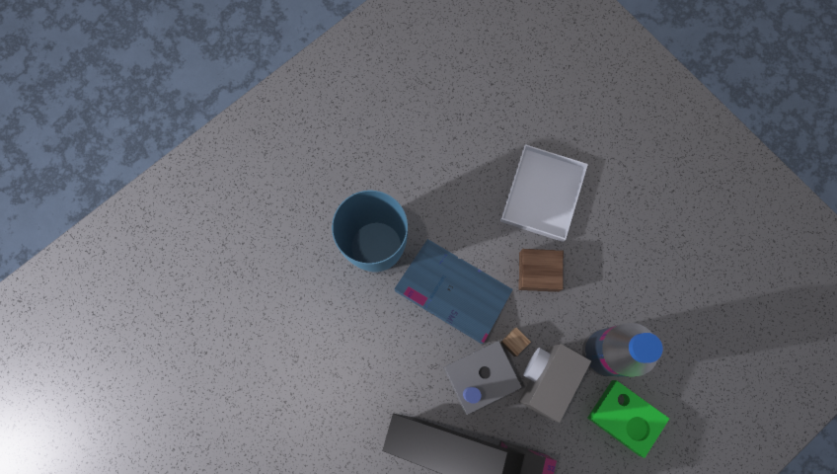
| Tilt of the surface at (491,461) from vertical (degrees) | 58 |
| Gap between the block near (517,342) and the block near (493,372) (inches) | 0.2 |
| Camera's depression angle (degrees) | 78 |
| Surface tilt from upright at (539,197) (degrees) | 90 |
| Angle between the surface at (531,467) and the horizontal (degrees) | 0 |
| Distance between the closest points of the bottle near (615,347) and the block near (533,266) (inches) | 2.5 |
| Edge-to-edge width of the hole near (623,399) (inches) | 0.6 |
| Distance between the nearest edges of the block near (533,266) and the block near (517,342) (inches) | 1.9 |
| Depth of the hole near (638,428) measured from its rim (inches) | 0.4 |
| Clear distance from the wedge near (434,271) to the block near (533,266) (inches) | 0.3 |
